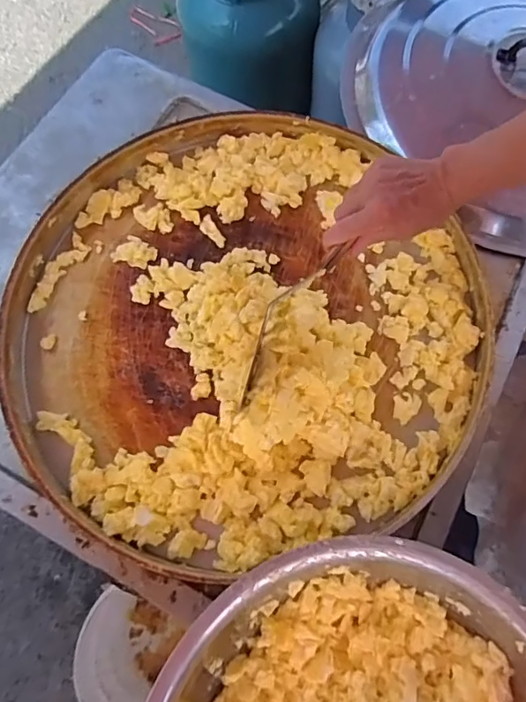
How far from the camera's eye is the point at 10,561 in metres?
1.269

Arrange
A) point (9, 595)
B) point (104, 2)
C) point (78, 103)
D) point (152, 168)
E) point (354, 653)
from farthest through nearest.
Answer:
point (104, 2)
point (9, 595)
point (78, 103)
point (152, 168)
point (354, 653)

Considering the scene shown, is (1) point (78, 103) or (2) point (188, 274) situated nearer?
(2) point (188, 274)

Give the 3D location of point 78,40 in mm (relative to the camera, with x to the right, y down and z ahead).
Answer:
(-582, -991, 1664)

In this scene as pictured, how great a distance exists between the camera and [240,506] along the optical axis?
0.578 metres

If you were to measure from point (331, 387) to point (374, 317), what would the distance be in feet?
0.388

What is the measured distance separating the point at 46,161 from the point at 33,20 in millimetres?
1246

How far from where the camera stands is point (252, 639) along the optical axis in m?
0.568

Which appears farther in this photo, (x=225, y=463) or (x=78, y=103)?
(x=78, y=103)

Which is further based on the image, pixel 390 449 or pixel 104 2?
pixel 104 2

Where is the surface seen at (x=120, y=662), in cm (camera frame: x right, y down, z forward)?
(-27.9, 61.7, 118.4)

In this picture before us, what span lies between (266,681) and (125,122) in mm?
719

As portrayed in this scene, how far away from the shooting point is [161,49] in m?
1.605

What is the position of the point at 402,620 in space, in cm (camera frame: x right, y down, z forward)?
(14.1, 26.6, 55.6)

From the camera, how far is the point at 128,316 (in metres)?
0.661

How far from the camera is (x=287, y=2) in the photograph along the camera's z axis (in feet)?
3.426

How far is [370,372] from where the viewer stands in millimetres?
609

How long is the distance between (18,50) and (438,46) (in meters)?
1.377

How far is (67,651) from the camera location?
4.057 feet

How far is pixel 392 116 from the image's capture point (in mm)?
746

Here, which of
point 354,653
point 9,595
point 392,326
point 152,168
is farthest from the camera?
point 9,595

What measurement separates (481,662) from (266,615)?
20.6 centimetres

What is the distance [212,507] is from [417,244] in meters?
0.390
